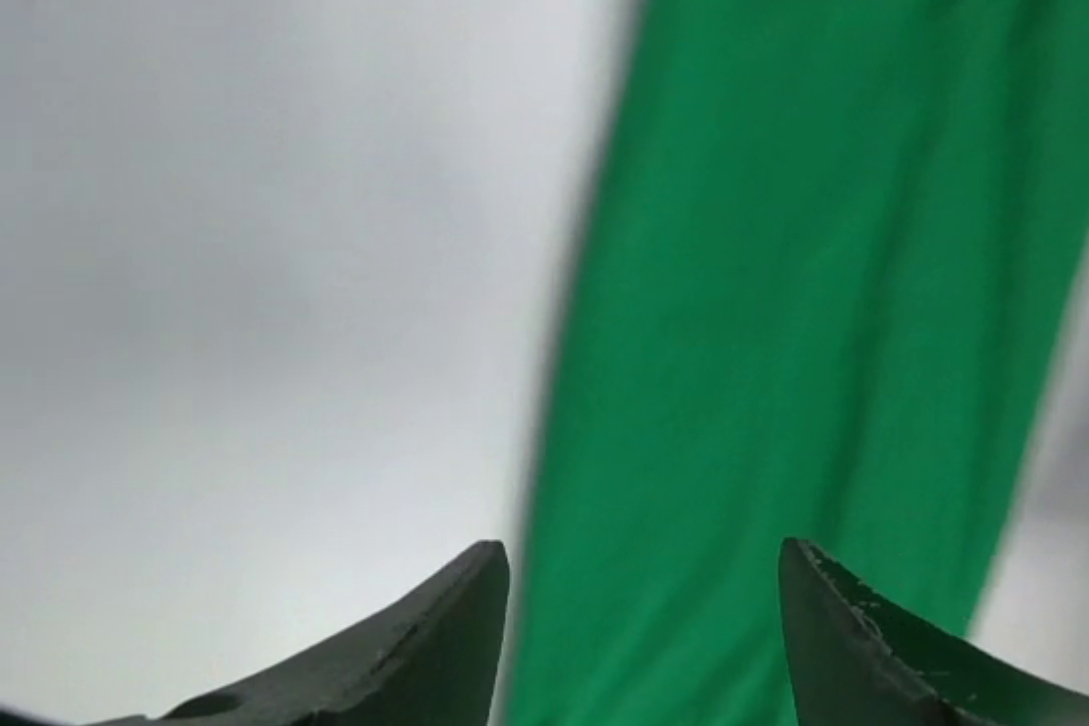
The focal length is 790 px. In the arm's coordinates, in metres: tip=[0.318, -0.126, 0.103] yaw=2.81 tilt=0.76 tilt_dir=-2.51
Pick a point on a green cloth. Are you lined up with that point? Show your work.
Green cloth: pixel (853, 177)
Where the gripper would land if lowered vertically: (491, 442)
Offset right in the picture ≈ 0.116 m
Offset up in the picture ≈ 0.073 m
Picture right, in the arm's axes = (cos(yaw), sin(yaw)) = (cos(2.81), sin(2.81)) = (-0.946, 0.326)
Picture up, in the arm's axes = (-sin(yaw), cos(yaw)) = (-0.326, -0.946)
Move = offset right · picture right + offset up · picture up = 0.116 · (-0.946, 0.326) + 0.073 · (-0.326, -0.946) = (-0.134, -0.031) m
Goal = tip + move = (0.318, -0.126) + (-0.134, -0.031) = (0.184, -0.157) m
Length of the move = √((-0.134)² + (-0.031)²) = 0.138 m
Lined up (within 0.02 m)? 0.138 ≥ 0.02, so no
